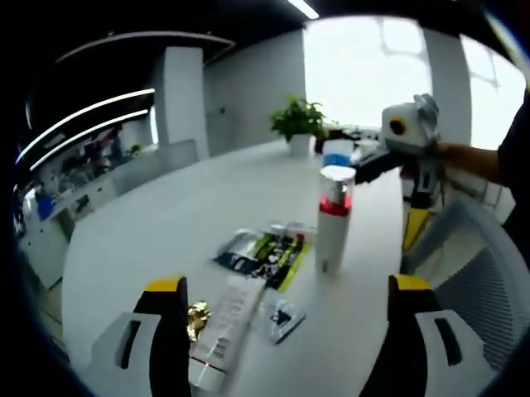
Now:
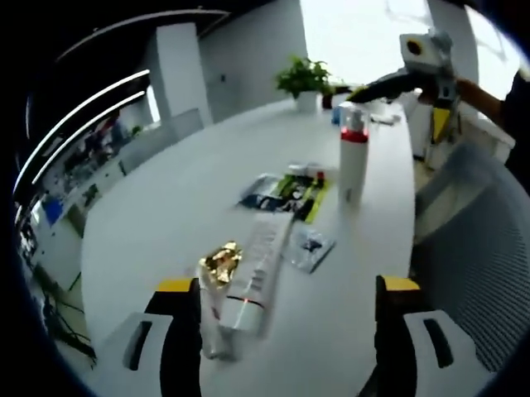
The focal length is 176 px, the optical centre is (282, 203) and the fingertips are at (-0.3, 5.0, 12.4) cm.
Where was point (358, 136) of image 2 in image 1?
[339, 209]
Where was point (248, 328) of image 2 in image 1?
[208, 389]
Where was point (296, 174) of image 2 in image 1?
[275, 234]
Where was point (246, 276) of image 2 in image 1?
[210, 342]
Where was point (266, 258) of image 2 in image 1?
[230, 327]
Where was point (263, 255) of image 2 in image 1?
[228, 323]
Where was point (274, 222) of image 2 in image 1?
[245, 288]
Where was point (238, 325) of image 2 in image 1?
[199, 384]
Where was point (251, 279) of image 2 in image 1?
[214, 346]
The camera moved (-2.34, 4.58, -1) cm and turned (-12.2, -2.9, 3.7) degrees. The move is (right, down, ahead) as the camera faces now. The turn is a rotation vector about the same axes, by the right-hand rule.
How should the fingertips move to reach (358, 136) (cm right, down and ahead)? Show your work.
Match in image 1: (339, 209)
Lens distortion: too large to triangulate
Depth by eye ≈ 19.6 cm
Right of the camera ≈ 9.7 cm
Down from the camera ≈ -8.5 cm
Offset = (right, down, depth) - fingertips = (9.7, -8.5, 19.6) - (-0.3, 5.0, 12.4) = (10.0, -13.5, 7.2) cm
Between the fingers? no
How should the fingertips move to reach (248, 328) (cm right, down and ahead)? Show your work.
Match in image 1: (208, 389)
Lens distortion: too large to triangulate
Depth by eye ≈ 13.5 cm
Right of the camera ≈ -3.3 cm
Down from the camera ≈ 11.9 cm
Offset = (right, down, depth) - fingertips = (-3.3, 11.9, 13.5) - (-0.3, 5.0, 12.4) = (-3.0, 6.9, 1.1) cm
Between the fingers? no
